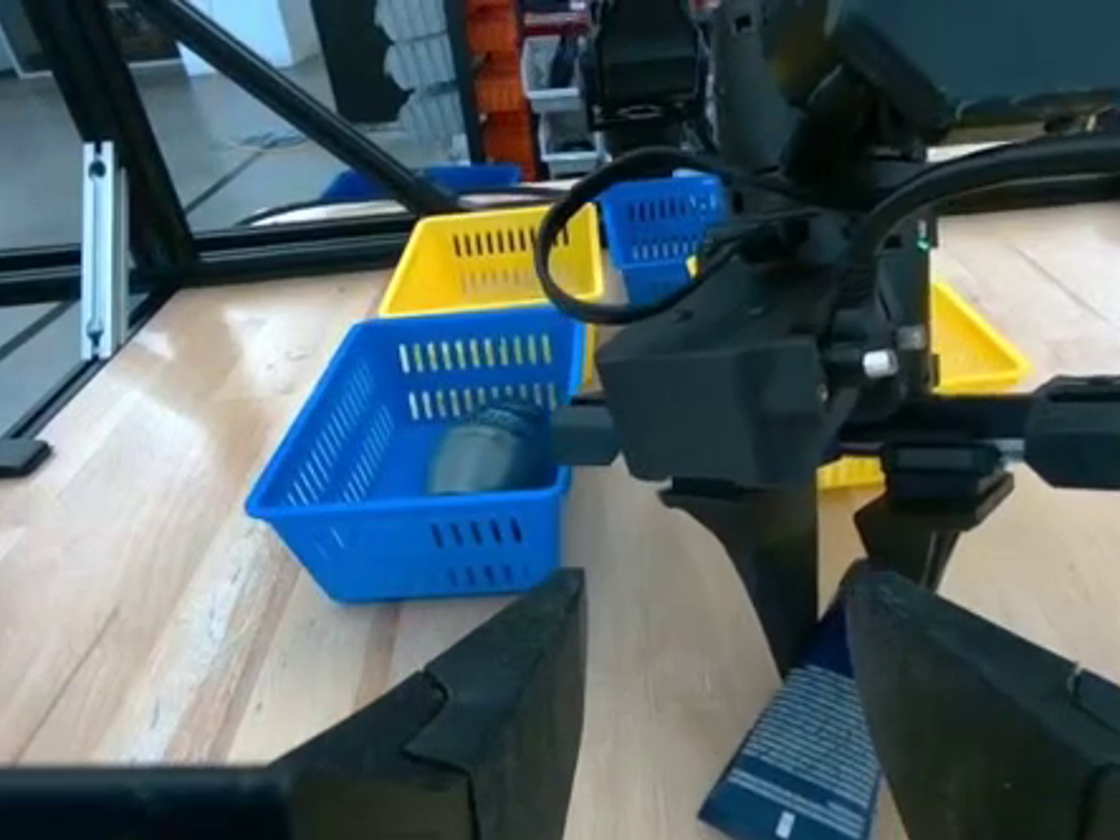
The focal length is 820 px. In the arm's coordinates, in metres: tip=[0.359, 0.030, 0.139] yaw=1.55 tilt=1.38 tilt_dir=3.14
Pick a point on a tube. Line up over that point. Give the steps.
Tube: at (797, 757)
Going straight down, the gripper lands: below the image
Gap right in the image ~ 0.024 m
Gap up in the image ~ 0.072 m
Image right, in the arm's axes = (cos(yaw), sin(yaw)) = (cos(1.55), sin(1.55)) = (0.021, 1.000)
Image up, in the arm's axes = (-sin(yaw), cos(yaw)) = (-1.000, 0.021)
Move = gap right * image right + gap up * image up = 0.024 * (0.021, 1.000) + 0.072 * (-1.000, 0.021) = (-0.071, 0.026) m
Target = tip + move = (0.359, 0.030) + (-0.071, 0.026) = (0.288, 0.056) m
Length of the move = sqrt((-0.071)**2 + 0.026**2) = 0.076 m
Already lined up (within 0.02 m)? 0.076 >= 0.02, so no
